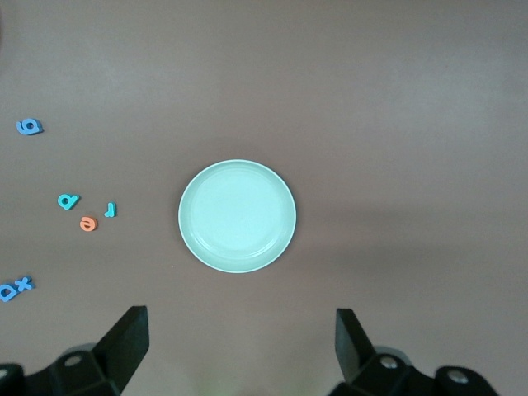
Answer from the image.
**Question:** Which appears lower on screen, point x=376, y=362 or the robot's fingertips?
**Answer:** point x=376, y=362

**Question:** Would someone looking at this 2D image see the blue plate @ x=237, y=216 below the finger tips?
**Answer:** no

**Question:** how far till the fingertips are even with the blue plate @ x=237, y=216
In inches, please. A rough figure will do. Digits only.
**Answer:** 16

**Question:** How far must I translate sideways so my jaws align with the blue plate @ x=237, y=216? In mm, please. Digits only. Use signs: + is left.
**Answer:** 36

